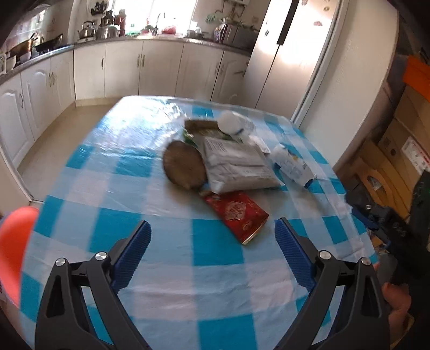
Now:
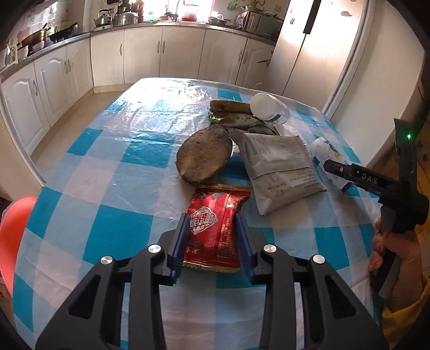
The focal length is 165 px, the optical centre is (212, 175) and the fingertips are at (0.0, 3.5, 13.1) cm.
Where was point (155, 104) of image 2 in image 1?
[137, 123]
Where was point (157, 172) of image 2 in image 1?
[143, 181]
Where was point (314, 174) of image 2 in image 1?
[270, 172]
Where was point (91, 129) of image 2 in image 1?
[84, 146]
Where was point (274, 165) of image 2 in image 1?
[228, 159]
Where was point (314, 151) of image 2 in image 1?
[275, 157]
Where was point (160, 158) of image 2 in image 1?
[145, 170]
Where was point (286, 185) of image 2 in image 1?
[238, 174]
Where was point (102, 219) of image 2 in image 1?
[103, 218]
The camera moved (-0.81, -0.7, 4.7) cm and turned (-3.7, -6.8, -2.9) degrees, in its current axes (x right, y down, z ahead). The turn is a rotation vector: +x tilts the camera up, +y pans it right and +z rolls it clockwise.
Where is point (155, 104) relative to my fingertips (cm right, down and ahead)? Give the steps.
Same point in image 1: (137, 123)
Lens distortion: too large to triangulate
Depth by eye ≈ 26.3 cm
Right of the camera ≈ -10.3 cm
Down from the camera ≈ -12.7 cm
Offset = (right, down, depth) - fingertips = (-10.3, -12.7, 26.3) - (0.0, 3.5, 13.1) = (-10.3, -16.2, 13.2) cm
Between the fingers? no
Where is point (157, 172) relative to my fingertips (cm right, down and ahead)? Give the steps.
Same point in image 1: (143, 181)
Lens distortion: small
Without the rotation = (143, 181) rotated by (3.7, 6.8, 2.9) degrees = (165, 167)
Parallax in x = 165 - 157 = 8 px, too small to triangulate
Depth by eye ≈ 16.7 cm
Right of the camera ≈ -5.9 cm
Down from the camera ≈ -0.3 cm
Offset = (right, down, depth) - fingertips = (-5.9, -0.3, 16.7) - (0.0, 3.5, 13.1) = (-5.9, -3.8, 3.6) cm
Between the fingers? no
